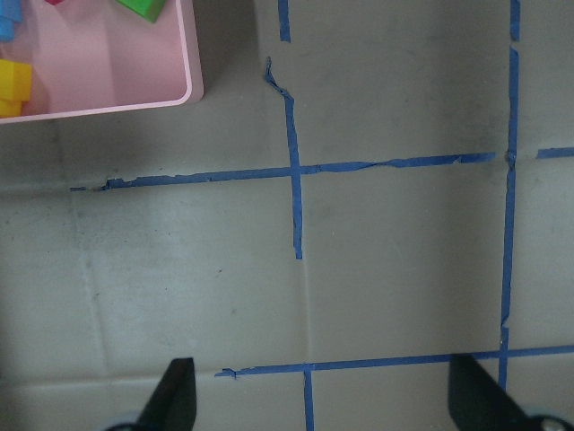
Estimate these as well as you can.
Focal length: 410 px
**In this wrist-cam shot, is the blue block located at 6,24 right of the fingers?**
nope

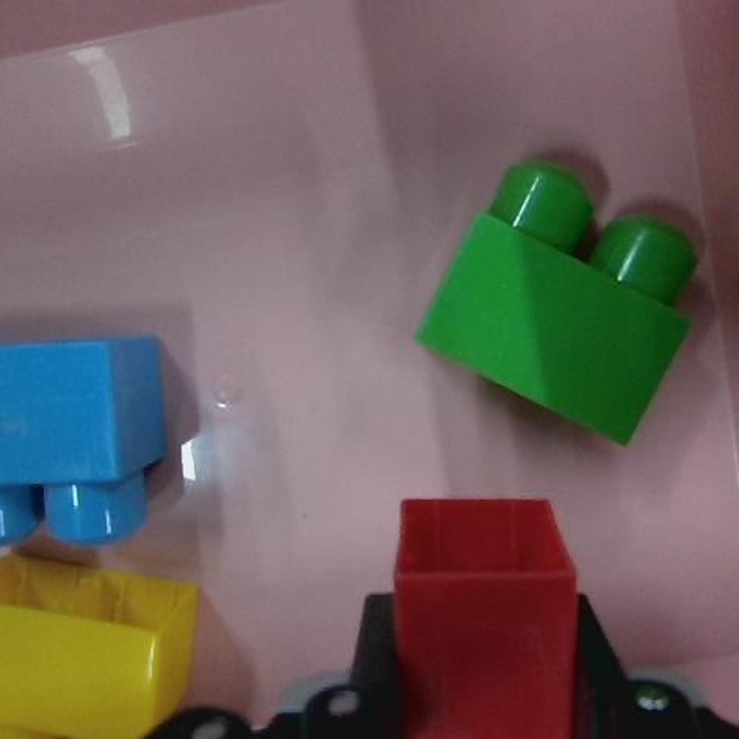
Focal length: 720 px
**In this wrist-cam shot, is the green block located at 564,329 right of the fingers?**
yep

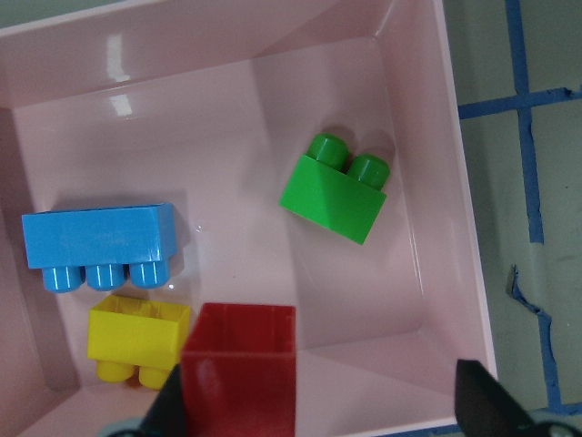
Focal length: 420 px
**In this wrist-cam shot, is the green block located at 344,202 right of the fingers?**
yep

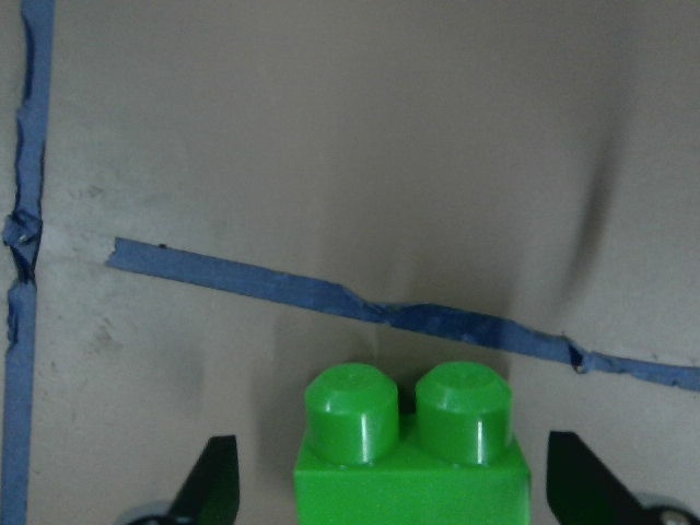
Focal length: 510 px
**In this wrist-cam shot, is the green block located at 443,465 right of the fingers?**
yep

